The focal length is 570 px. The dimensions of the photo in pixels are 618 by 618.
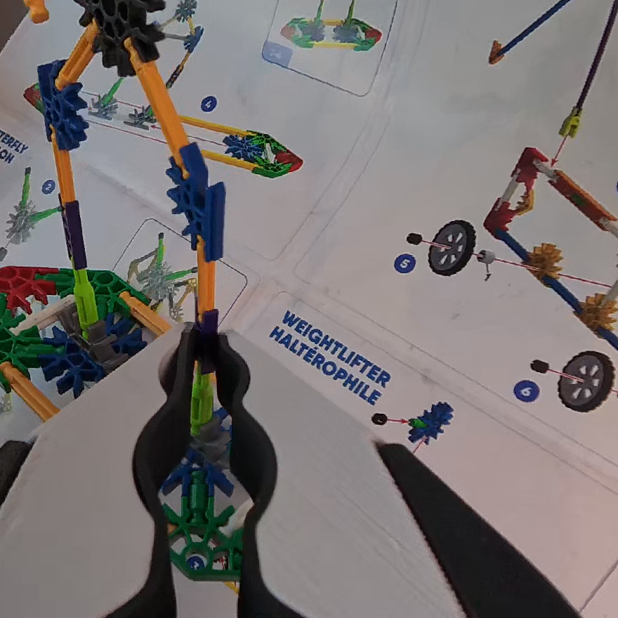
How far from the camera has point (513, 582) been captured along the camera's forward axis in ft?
0.243

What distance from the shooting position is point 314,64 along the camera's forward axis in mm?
220

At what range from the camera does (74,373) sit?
17.9cm

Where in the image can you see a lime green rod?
(199,399)

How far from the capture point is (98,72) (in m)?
0.265

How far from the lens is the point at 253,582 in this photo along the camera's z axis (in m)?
0.068

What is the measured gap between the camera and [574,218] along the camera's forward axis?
0.605 ft

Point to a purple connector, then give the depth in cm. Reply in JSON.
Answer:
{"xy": [208, 324], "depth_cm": 13.5}
